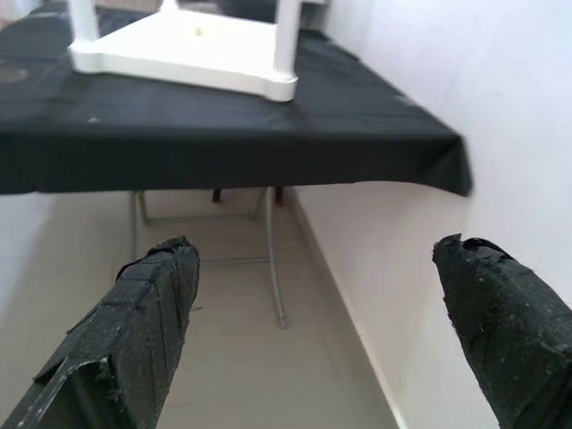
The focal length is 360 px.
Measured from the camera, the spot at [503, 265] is 8.0cm away.
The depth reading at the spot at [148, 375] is 7.3cm.
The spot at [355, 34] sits 97.8cm from the camera.
